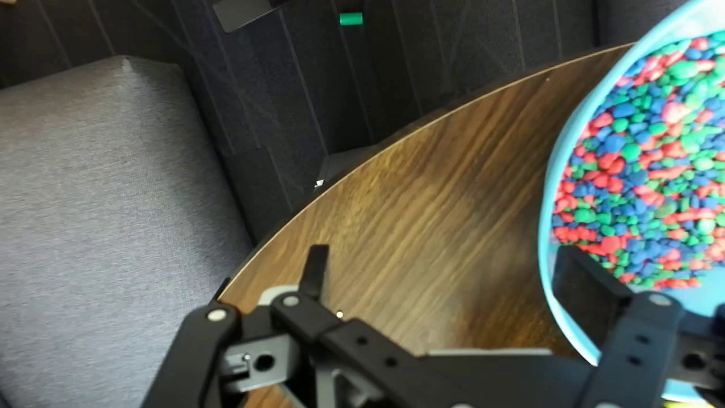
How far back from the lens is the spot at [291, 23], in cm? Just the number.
114.5
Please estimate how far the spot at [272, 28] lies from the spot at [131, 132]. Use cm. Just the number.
49.8
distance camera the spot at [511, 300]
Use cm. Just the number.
24.2
